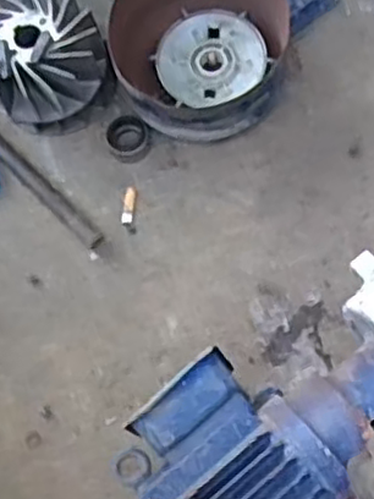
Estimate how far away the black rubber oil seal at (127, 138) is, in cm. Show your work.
Edge pixels: (127, 114), (127, 162)
Physical span: about 5.3 cm
Span in the image = 162 - 114 = 48 px
Focal length: about 760 px
Distance from the camera = focal length * physical span / span in the image = 760 * 5.3 / 48 = 83.9 cm
